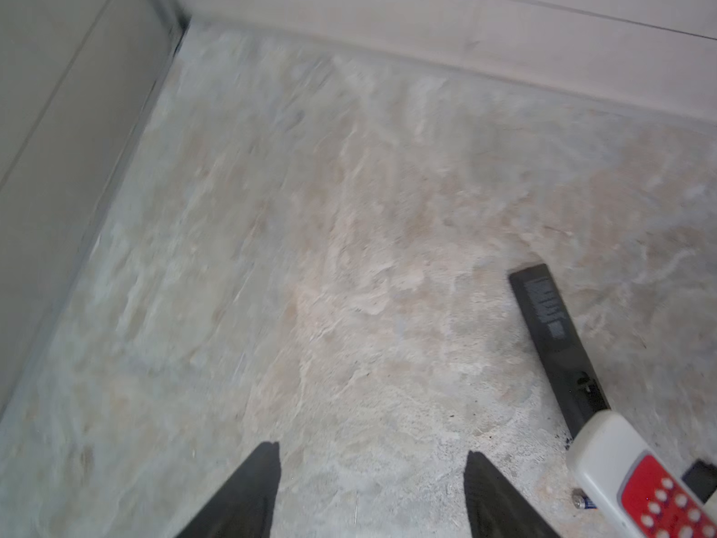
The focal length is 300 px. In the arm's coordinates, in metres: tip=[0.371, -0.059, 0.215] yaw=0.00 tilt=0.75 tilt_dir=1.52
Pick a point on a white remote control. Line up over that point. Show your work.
White remote control: pixel (644, 499)
Spot straight below the gripper: (357, 405)
Offset right in the picture ≈ 0.171 m
Offset up in the picture ≈ -0.044 m
Picture right, in the arm's axes = (cos(yaw), sin(yaw)) = (cos(0.00), sin(0.00)) = (1.000, 0.000)
Picture up, in the arm's axes = (-sin(yaw), cos(yaw)) = (0.000, 1.000)
Move = offset right × picture right + offset up × picture up = 0.171 × (1.000, 0.000) + (-0.044) × (0.000, 1.000) = (0.171, -0.044) m
New position = tip + move = (0.371, -0.059) + (0.171, -0.044) = (0.542, -0.103) m
Distance to move = √(0.171² + (-0.044)²) = 0.177 m
Already lined up (within 0.02 m)? 0.177 ≥ 0.02, so no
